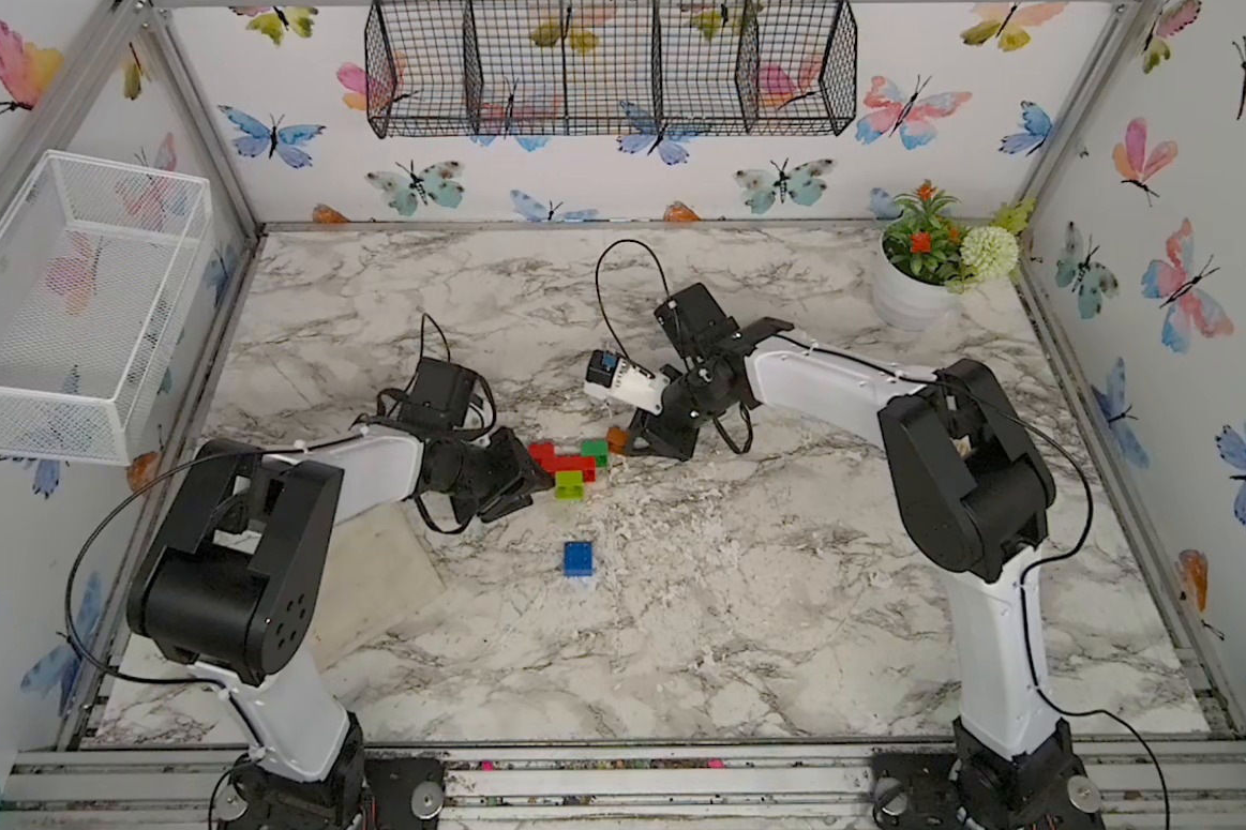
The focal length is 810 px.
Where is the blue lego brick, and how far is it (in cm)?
(580, 556), 89.5 cm
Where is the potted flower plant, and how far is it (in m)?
(925, 262), 1.007 m
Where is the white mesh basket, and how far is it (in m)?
(75, 308), 0.885 m
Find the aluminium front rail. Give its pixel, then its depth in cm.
(44, 804), 76.4 cm
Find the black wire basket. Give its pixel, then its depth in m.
(506, 44), 0.992 m
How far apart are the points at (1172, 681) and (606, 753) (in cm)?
58.2
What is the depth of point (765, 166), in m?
1.203
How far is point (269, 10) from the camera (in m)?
0.998
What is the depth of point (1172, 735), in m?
0.804
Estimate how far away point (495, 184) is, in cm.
122.8
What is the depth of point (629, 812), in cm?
75.1
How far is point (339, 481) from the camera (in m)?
0.522
